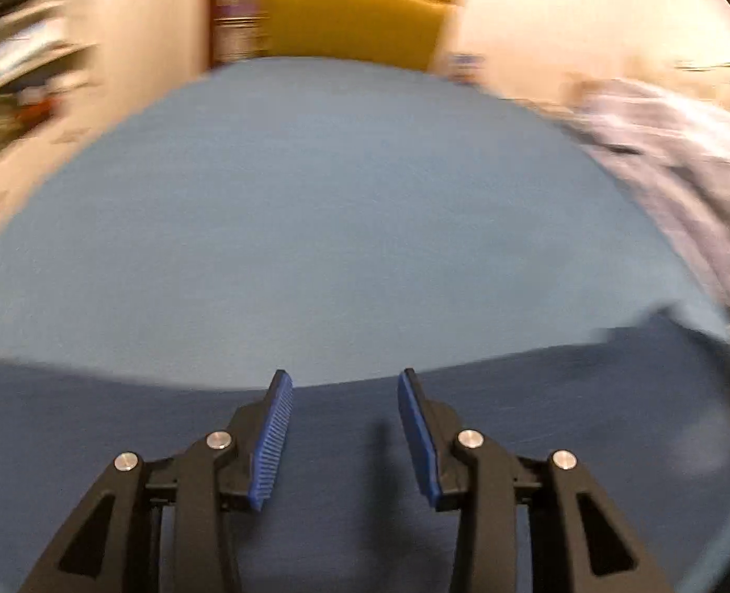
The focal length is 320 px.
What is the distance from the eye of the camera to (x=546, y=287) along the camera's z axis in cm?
29.1

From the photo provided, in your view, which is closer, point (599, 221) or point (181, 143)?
point (181, 143)

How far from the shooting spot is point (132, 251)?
0.729 ft

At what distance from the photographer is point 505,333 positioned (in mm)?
239

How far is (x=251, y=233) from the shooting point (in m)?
0.260

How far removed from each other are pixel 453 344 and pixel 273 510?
0.519ft

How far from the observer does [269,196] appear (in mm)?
301

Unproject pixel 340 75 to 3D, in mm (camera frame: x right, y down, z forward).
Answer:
(-66, -682, 830)

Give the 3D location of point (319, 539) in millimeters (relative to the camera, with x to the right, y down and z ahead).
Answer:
(-20, 116, 122)

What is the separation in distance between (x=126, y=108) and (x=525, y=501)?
1.925m

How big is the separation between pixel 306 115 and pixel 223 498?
1.864 feet

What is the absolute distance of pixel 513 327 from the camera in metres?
0.245

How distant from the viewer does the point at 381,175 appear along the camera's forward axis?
369mm

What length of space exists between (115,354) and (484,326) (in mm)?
266

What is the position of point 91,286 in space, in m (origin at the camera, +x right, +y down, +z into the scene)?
(-0.217, -0.010, 0.190)

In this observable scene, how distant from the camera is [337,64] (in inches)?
40.19

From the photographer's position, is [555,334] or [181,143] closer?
[555,334]

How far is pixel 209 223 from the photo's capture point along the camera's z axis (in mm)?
261

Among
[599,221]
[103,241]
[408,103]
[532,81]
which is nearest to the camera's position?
[103,241]

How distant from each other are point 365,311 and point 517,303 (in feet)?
0.460

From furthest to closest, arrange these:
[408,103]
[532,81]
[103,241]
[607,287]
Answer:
[532,81], [408,103], [607,287], [103,241]

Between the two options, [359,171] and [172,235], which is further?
[359,171]

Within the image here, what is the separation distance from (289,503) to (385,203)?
285mm
